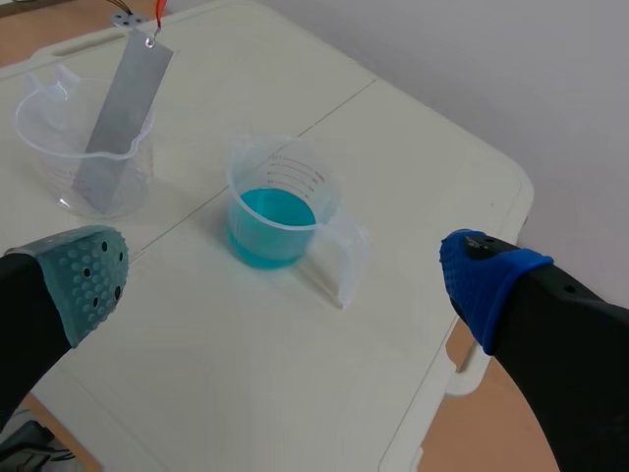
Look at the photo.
Find the depth of the spot at (408, 257). Report lengths in metres. Just the number.
Answer: 0.397
Depth estimate for the plate near (122, 103), please. Report lengths in metres. Just the number.
Answer: 0.309
From the camera's point of view, is the spot at (108, 192) or the spot at (556, 359) farther away?
Answer: spot at (108, 192)
